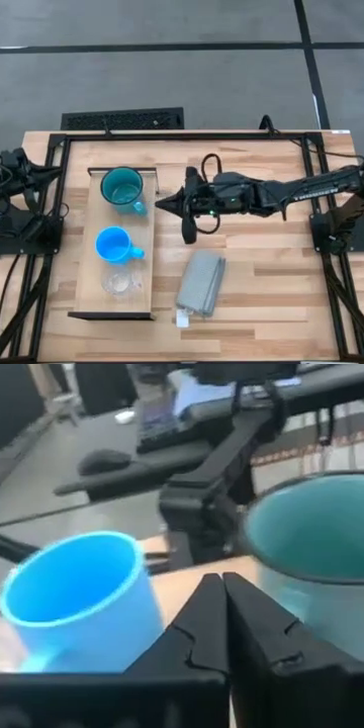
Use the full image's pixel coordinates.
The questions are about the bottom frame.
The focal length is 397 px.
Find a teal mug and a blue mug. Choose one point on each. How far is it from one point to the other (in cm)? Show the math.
Teal mug: at (348, 562), depth ≈ 26.3 cm
Blue mug: at (79, 598), depth ≈ 27.1 cm
Offset in the image plane ≈ 18.3 cm
Depth offset = 27.1 - 26.3 = 0.8 cm
Straight-line distance = √(offset in the image plane² + depth offset²) = √(18.3² + 0.8²) = 18.3 cm
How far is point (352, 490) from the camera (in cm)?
25.0
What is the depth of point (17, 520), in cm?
273.3
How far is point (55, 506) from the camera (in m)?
2.805
